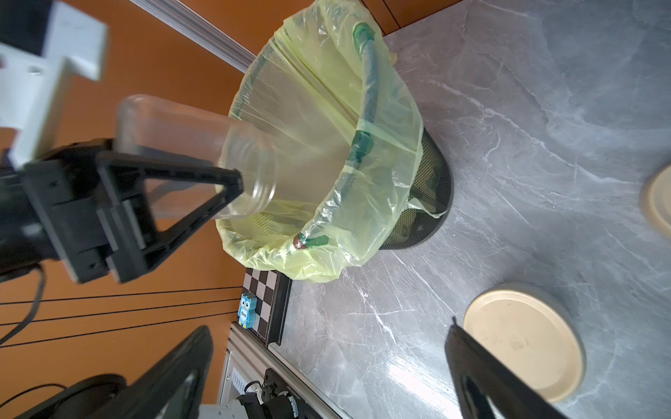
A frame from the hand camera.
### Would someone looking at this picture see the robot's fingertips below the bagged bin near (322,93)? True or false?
true

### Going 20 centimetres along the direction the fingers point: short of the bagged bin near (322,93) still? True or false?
true

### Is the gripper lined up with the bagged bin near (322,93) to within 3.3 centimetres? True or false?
false

